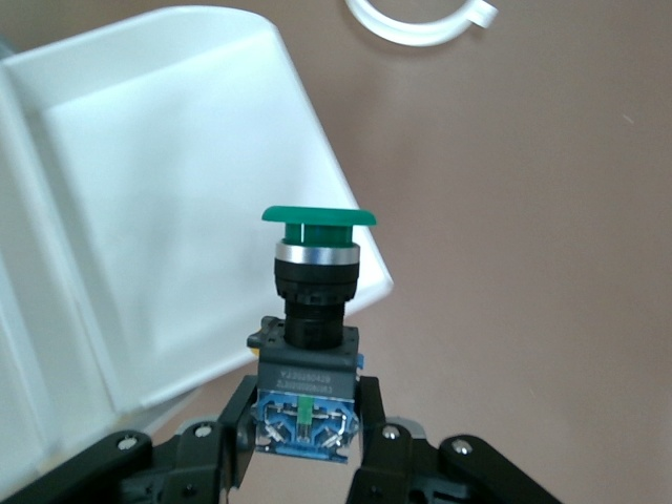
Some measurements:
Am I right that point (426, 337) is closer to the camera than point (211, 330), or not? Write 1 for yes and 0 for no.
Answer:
0
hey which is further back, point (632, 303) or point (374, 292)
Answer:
point (632, 303)
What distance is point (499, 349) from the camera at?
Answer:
0.41 meters
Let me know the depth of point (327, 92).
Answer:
0.43 meters
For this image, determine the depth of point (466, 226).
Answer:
0.42 meters
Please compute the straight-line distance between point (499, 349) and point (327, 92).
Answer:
0.32 meters
